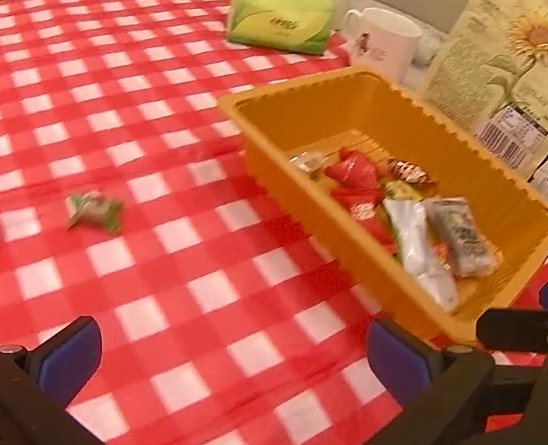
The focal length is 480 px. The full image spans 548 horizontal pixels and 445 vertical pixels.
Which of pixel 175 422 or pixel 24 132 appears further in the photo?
pixel 24 132

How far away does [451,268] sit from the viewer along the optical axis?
39.2 cm

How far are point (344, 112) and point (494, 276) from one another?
0.756ft

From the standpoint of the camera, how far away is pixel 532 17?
481 mm

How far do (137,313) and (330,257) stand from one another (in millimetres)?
159

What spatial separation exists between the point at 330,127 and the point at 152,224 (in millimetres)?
225

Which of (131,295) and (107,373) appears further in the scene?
(131,295)

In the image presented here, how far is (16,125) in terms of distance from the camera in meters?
0.411

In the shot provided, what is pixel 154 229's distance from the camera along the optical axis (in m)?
0.364

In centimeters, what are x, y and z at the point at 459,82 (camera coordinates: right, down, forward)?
(23.4, -17.2, 55.6)

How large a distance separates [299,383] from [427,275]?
0.141 meters

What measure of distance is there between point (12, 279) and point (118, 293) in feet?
0.256

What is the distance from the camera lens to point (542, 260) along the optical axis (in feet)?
1.131

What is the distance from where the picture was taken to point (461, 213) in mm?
431

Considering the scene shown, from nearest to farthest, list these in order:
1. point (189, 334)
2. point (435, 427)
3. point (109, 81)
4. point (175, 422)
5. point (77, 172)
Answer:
1. point (435, 427)
2. point (175, 422)
3. point (189, 334)
4. point (77, 172)
5. point (109, 81)

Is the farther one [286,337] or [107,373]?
[286,337]

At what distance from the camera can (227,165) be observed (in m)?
0.433

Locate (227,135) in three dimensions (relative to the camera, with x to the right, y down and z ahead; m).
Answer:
(-0.045, -0.085, 0.467)

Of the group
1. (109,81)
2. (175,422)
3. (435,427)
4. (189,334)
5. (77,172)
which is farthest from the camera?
(109,81)

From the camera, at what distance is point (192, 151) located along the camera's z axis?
433 mm

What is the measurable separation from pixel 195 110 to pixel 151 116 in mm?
49

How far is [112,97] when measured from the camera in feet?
1.555

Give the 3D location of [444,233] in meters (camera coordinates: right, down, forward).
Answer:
(0.153, 0.010, 0.414)
